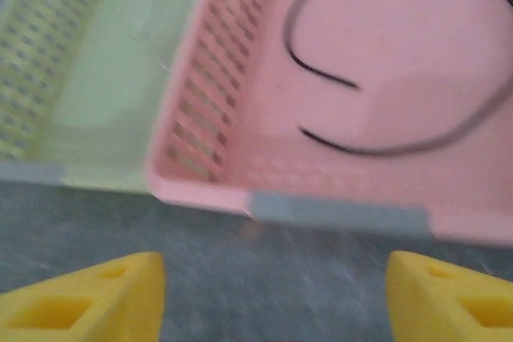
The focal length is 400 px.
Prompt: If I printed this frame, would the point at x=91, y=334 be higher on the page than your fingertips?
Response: no

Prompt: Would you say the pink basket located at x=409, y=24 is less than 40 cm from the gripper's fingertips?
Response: yes

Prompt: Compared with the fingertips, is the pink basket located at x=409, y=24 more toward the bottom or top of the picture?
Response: top

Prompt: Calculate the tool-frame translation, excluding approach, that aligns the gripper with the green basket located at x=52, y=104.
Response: 21.7 cm to the left, then 8.1 cm down

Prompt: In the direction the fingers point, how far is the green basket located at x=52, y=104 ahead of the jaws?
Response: 28.4 cm

